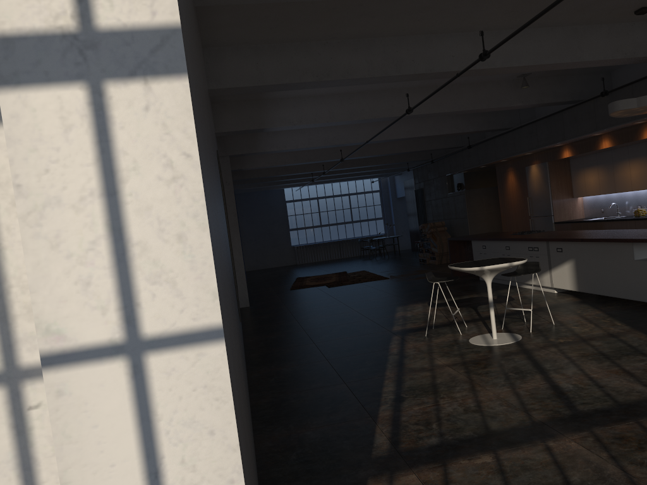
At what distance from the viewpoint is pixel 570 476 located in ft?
10.7

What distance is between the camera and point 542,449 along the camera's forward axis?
3650 millimetres

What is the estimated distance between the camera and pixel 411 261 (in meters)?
19.5

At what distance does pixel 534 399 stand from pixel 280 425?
83.7 inches

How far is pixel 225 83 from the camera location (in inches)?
272

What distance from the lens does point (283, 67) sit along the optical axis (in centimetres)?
704

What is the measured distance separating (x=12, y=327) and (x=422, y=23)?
659cm

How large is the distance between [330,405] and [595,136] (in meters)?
8.66

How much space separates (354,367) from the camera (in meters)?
6.30

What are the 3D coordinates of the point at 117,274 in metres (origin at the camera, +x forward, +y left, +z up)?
(1.28, 0.52, -0.04)

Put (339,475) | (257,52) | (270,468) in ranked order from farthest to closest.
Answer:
1. (257,52)
2. (270,468)
3. (339,475)

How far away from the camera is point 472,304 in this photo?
946 centimetres

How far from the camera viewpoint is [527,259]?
33.3 ft

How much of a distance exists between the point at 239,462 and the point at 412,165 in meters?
20.5

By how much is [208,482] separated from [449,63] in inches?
279

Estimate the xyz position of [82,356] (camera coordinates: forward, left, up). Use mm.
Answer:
(1267, 600, -231)

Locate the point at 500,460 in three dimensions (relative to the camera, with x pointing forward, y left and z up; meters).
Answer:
(3.57, -0.98, -1.32)

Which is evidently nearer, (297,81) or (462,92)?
(297,81)

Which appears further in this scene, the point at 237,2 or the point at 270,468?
the point at 237,2

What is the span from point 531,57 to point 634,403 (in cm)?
520

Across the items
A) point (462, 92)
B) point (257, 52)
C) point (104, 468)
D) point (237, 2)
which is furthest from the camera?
point (462, 92)

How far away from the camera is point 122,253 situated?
4.19 feet

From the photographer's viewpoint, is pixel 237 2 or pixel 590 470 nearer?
pixel 590 470
